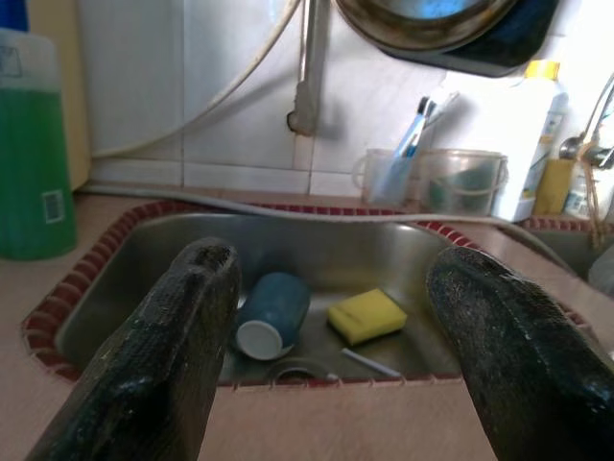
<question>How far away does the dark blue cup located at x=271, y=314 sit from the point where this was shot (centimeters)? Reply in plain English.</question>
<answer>The camera is separated from the dark blue cup located at x=271, y=314 by 43.8cm.</answer>
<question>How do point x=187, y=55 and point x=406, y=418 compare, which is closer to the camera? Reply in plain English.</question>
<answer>Depth-wise, of point x=187, y=55 and point x=406, y=418, the nearer is point x=406, y=418.</answer>
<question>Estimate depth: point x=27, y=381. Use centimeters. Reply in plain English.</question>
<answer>Point x=27, y=381 lies at roughly 19.3cm from the camera.</answer>
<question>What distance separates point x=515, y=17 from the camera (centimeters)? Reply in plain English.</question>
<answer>The camera is separated from point x=515, y=17 by 50.7cm.</answer>
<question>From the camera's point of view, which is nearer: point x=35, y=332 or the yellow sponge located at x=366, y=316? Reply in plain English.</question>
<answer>Of the two, point x=35, y=332 and the yellow sponge located at x=366, y=316, the one nearest the camera is point x=35, y=332.</answer>
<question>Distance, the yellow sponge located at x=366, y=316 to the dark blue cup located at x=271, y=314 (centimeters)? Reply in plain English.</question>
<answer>The segment joining the yellow sponge located at x=366, y=316 and the dark blue cup located at x=271, y=314 has a length of 14.7cm.</answer>
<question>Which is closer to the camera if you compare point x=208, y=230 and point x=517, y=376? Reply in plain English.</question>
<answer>Comparing how far point x=208, y=230 and point x=517, y=376 are from the camera, the nearer is point x=517, y=376.</answer>
